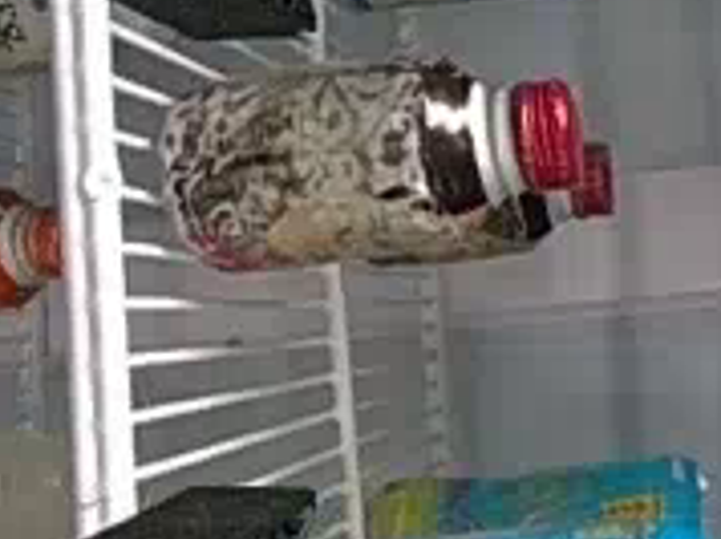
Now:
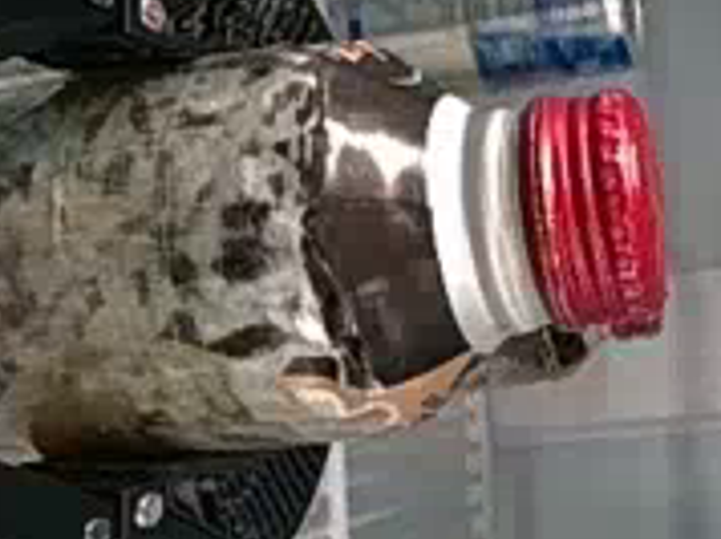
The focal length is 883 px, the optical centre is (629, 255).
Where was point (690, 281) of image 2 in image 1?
[628, 183]
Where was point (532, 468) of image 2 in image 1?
[481, 348]
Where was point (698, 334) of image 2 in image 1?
[633, 231]
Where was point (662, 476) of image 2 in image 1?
[597, 352]
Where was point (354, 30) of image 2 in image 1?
out of view
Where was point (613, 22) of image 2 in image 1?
out of view
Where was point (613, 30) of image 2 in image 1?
out of view
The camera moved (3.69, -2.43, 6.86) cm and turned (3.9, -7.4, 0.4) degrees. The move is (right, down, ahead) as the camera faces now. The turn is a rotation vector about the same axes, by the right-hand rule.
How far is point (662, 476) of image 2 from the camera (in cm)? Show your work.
Same point in image 1: (597, 352)
Lens distortion: small
Corrected for the turn = (597, 352) rotated by (-3.9, 7.4, -0.4) degrees = (712, 414)
Shift in y = 414 - 476 = -62 px
Pixels from centre = 414 - 255 = 159 px
Depth = (focal length × move down - pixels from centre × move ahead) / shift = (883 × (-2.43) - 159 × 6.86) / (-62) = (-2145.69 - 1090.74) / (-62) = -3236.43 / (-62) = 52.2 cm
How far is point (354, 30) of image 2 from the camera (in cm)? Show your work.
Same point in image 1: out of view, so can't triangulate
Estimated depth ≈ 39.3 cm
